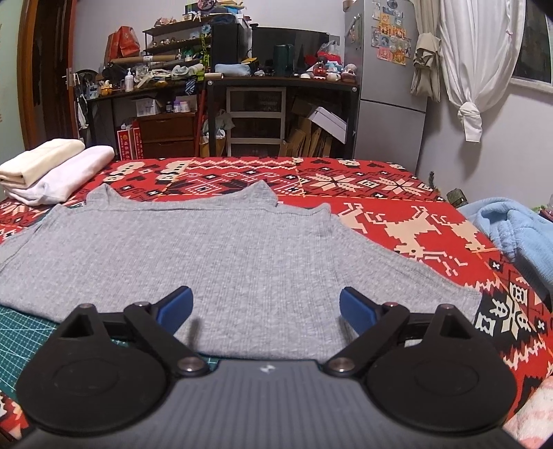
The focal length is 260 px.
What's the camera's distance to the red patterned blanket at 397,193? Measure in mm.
398 mm
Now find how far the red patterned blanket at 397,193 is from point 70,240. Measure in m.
0.493 m
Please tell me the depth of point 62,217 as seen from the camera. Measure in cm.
28.2 cm
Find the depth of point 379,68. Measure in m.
1.287 m
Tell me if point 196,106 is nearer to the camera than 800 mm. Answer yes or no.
no
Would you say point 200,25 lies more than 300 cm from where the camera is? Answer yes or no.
no
